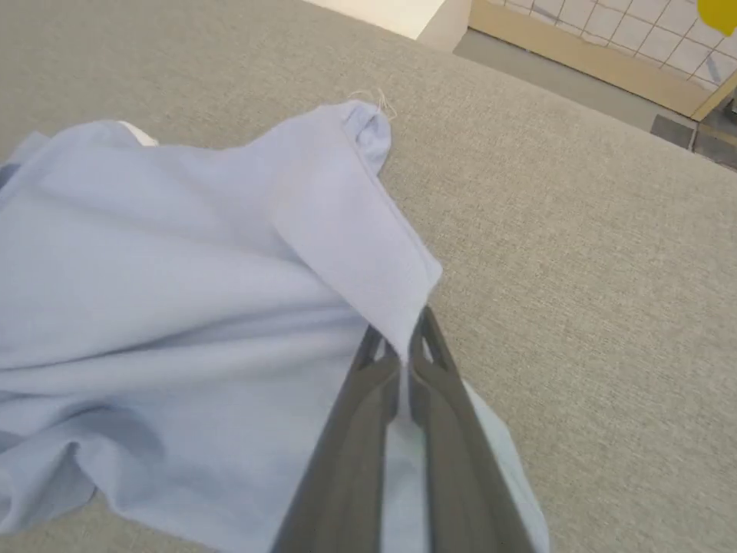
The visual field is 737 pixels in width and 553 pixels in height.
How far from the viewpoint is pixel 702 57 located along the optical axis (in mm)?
499

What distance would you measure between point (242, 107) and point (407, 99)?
10.8cm

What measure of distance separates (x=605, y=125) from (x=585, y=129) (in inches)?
0.54

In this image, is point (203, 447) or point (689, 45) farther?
point (689, 45)

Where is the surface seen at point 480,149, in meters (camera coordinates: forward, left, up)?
(0.230, -0.070, 0.078)

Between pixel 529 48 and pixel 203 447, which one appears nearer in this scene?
pixel 203 447

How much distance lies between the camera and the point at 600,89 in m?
0.616

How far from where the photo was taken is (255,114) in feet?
0.815

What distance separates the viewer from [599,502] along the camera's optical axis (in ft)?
0.543

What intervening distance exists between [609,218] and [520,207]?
0.169ft

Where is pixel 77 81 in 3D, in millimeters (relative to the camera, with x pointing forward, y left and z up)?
(273, 209, 140)

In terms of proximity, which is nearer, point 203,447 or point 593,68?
point 203,447

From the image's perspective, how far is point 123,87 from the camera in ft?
0.874

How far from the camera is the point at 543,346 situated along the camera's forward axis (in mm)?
189

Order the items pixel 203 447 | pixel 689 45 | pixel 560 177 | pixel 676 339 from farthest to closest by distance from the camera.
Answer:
pixel 689 45 > pixel 560 177 > pixel 676 339 > pixel 203 447

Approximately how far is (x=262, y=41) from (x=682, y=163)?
29.2cm

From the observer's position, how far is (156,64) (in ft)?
0.891

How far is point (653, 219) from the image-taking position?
20.8cm

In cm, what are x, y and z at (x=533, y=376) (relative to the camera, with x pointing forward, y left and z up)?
(18.4, -8.3, -5.0)

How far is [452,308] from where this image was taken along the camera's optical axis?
0.648 ft

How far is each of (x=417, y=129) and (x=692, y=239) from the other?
17.2 centimetres

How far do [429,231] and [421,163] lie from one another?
0.151ft

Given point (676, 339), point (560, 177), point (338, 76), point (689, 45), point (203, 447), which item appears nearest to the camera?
point (203, 447)
